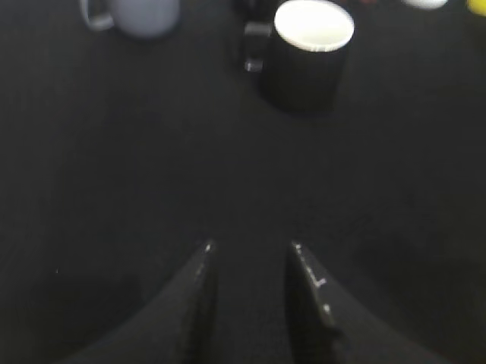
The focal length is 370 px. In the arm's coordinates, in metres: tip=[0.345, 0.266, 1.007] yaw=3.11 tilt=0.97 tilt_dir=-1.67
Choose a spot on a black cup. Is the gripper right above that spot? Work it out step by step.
Black cup: pixel (299, 62)
Going straight down, the gripper lands at: (222, 355)
Offset right in the image ≈ 0.063 m
Offset up in the image ≈ 0.253 m
Image right, in the arm's axes = (cos(yaw), sin(yaw)) = (cos(3.11), sin(3.11)) = (-1.000, 0.032)
Image up, in the arm's axes = (-sin(yaw), cos(yaw)) = (-0.032, -1.000)
Move = offset right × image right + offset up × image up = 0.063 × (-1.000, 0.032) + 0.253 × (-0.032, -1.000) = (-0.071, -0.251) m
Goal = tip + move = (0.345, 0.266) + (-0.071, -0.251) = (0.274, 0.015) m
Length of the move = √((-0.071)² + (-0.251)²) = 0.261 m
Lined up (within 0.02 m)? 0.261 ≥ 0.02, so no
